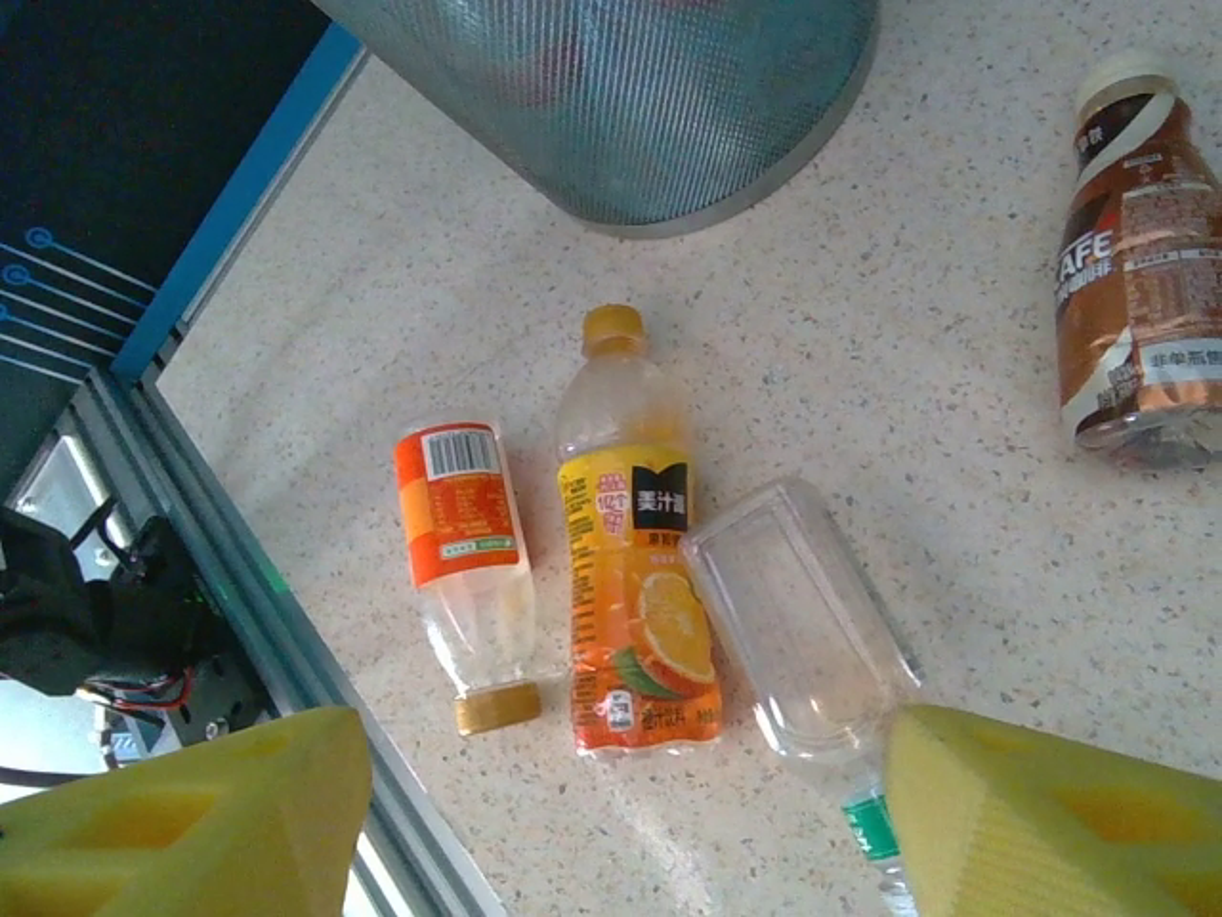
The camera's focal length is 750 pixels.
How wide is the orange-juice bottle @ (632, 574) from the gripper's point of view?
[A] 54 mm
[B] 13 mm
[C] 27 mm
A
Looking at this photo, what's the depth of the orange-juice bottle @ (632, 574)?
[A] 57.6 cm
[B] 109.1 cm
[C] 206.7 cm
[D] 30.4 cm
D
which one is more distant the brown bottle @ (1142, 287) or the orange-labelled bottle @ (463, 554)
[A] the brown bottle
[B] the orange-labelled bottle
B
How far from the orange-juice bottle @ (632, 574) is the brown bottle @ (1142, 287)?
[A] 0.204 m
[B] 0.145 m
A
